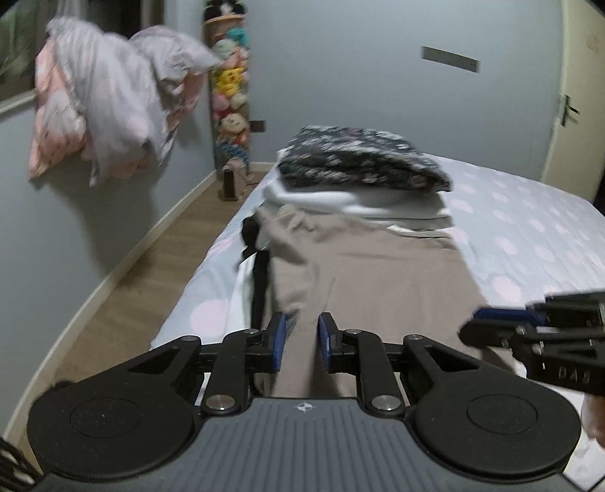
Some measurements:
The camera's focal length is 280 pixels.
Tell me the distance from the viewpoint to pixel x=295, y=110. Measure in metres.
1.84m
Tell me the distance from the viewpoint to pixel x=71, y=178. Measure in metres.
0.77m
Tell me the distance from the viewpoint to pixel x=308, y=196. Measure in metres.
0.37m
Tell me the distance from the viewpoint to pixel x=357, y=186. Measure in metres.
0.38m
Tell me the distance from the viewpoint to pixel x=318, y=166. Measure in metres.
0.38m
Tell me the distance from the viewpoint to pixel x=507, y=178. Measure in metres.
1.01m
